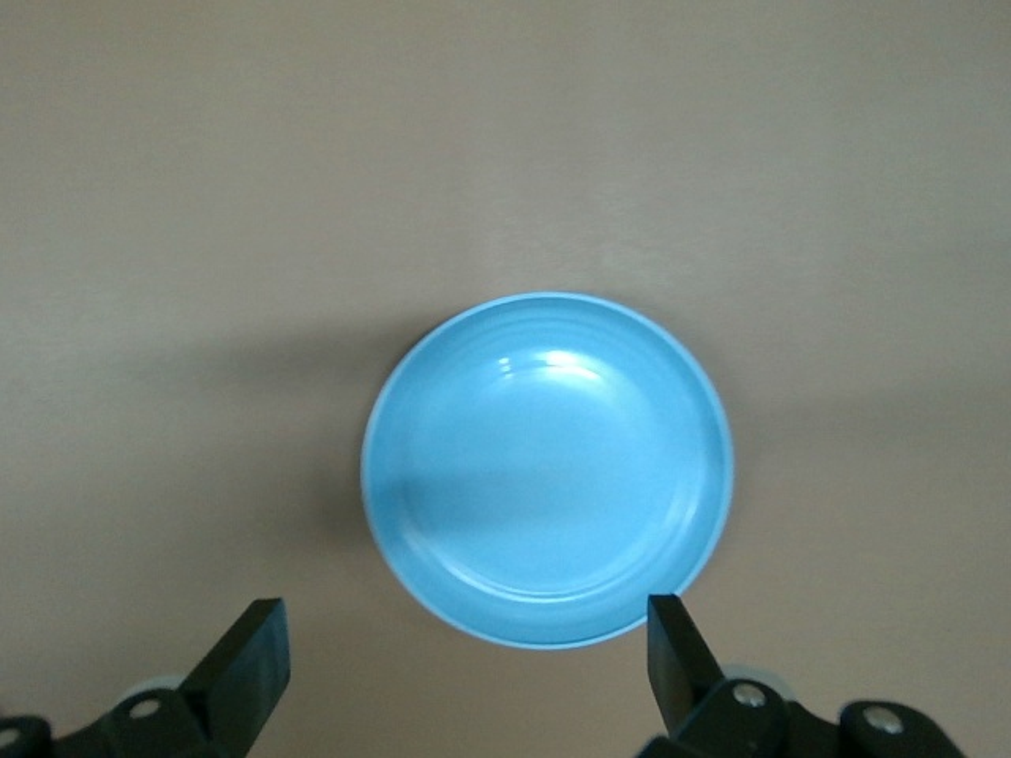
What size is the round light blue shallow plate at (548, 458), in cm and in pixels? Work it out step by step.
Actual size ≈ 19.6 cm
Edge pixels: (362, 470), (732, 470)
Size in pixels = 732 − 362 = 370 px
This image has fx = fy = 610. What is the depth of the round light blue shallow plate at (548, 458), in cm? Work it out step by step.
Depth = focal length × actual size / size in pixels = 610 × 19.6 / 370 = 32.3 cm
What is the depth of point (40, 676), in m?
0.365
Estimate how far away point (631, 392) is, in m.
0.339
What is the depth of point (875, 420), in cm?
34.6
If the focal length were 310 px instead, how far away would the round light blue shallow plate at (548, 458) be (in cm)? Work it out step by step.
Depth = focal length × actual size / size in pixels = 310 × 19.6 / 370 = 16.4 cm
